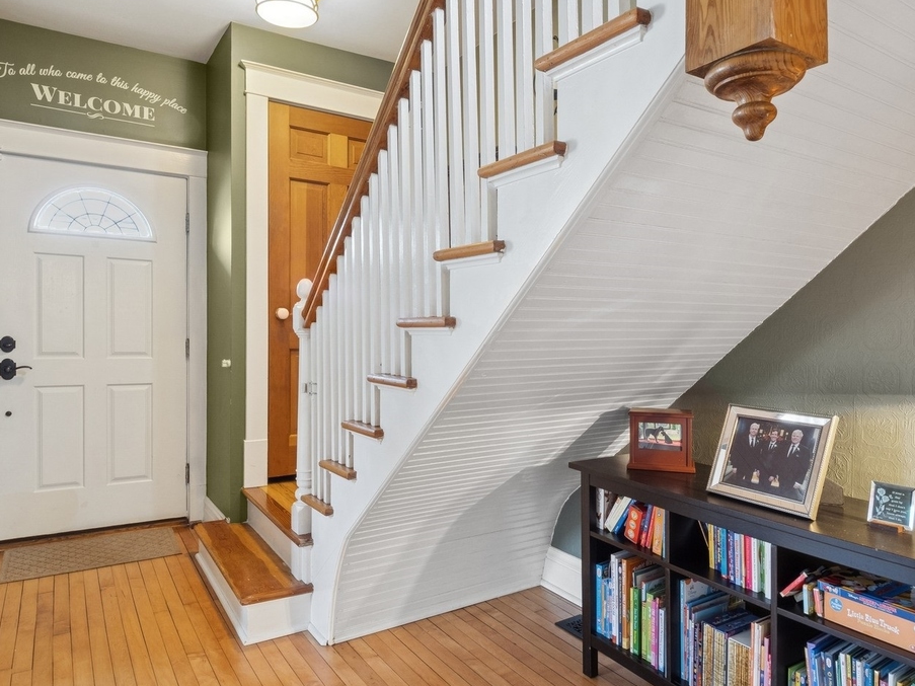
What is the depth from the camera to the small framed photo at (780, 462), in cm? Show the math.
Opposite edges: (719, 441), (826, 470)
Actual size across the line of sight ≈ 29.0 cm
Apparent size = √((826 − 719)² + (470 − 441)²) = 111 px
Focal length ≈ 590 px
Distance = focal length × actual size / apparent size = 590 × 29.0 / 111 = 154.1 cm
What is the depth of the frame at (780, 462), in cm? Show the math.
Opposite edges: (719, 441), (826, 469)
Actual size across the line of sight ≈ 28.9 cm
Apparent size = √((826 − 719)² + (469 − 441)²) = 111 px
Distance = focal length × actual size / apparent size = 590 × 28.9 / 111 = 153.6 cm
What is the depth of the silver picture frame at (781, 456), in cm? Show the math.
Opposite edges: (719, 440), (826, 469)
Actual size across the line of sight ≈ 28.9 cm
Apparent size = √((826 − 719)² + (469 − 440)²) = 111 px
Distance = focal length × actual size / apparent size = 590 × 28.9 / 111 = 153.6 cm
